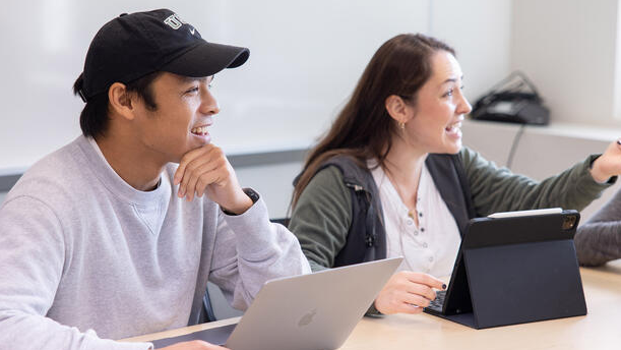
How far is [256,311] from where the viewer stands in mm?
1297

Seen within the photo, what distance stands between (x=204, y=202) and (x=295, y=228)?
0.31 meters

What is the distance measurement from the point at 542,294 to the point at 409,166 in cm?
64

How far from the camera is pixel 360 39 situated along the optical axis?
3465mm

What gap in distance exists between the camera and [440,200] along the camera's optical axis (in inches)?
90.3

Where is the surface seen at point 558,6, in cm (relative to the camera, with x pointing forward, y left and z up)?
(362, -105, 71)

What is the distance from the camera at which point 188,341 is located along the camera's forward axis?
1.43m

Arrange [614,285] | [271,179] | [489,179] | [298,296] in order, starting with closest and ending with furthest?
[298,296] < [614,285] < [489,179] < [271,179]

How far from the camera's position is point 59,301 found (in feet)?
5.08

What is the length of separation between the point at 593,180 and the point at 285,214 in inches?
59.0

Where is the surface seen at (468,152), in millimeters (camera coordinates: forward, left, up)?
(2418, -445, 65)

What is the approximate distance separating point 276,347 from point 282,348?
1 cm

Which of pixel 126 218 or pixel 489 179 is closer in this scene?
pixel 126 218

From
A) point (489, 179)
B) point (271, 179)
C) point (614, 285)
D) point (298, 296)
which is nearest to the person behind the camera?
point (298, 296)

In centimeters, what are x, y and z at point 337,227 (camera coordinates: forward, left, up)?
(207, -7, -13)

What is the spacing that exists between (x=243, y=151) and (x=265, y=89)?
255 millimetres

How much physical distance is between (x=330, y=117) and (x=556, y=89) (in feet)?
3.33

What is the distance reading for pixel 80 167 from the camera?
1.58 meters

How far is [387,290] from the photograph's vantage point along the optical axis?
171cm

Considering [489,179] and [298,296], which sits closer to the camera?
[298,296]

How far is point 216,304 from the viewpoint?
192 cm

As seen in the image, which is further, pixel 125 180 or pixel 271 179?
pixel 271 179

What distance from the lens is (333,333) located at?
147 cm
